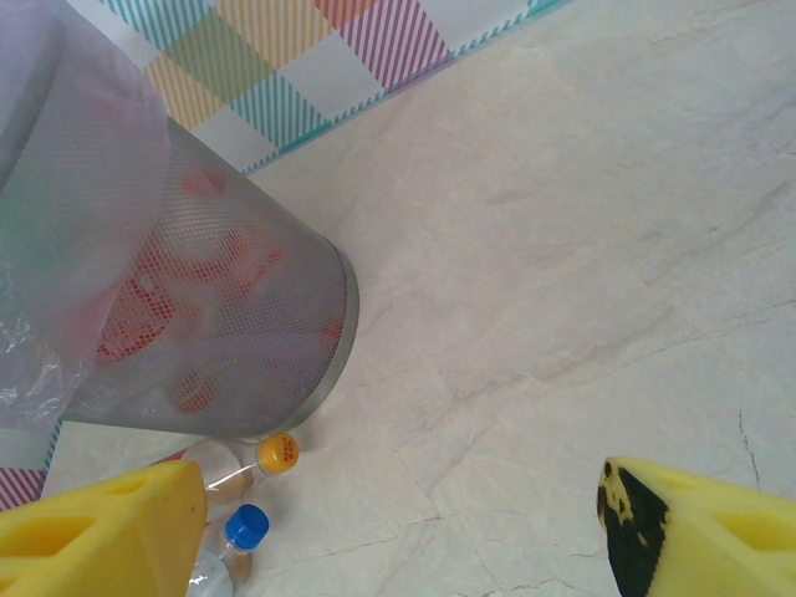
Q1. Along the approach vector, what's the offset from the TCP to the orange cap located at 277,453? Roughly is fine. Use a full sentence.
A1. The approach depth from the fingertips to the orange cap located at 277,453 is about 22 cm.

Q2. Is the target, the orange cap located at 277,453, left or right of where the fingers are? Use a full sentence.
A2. Relative to the end effector, the orange cap located at 277,453 falls on the left.

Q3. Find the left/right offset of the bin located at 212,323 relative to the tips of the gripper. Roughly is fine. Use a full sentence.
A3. The side-to-side move that centers the gripper on the bin located at 212,323 is 12 cm to the left.

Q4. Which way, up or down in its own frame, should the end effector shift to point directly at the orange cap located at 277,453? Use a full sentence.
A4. For pointing at the orange cap located at 277,453, the required vertical shift in the end effector's frame is down.

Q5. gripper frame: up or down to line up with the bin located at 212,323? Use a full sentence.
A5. For pointing at the bin located at 212,323, the required vertical shift in the gripper's own frame is down.

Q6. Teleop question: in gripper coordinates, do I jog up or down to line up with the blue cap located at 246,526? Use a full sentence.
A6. For pointing at the blue cap located at 246,526, the required vertical shift in the gripper's own frame is down.

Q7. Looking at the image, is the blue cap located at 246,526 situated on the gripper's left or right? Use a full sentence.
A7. Aligning the TCP with the blue cap located at 246,526 requires a shift to the left.

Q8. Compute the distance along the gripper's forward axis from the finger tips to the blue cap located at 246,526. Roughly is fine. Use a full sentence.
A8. The blue cap located at 246,526 lies ahead of the gripper tips, along the gripper axis, by 19 cm.

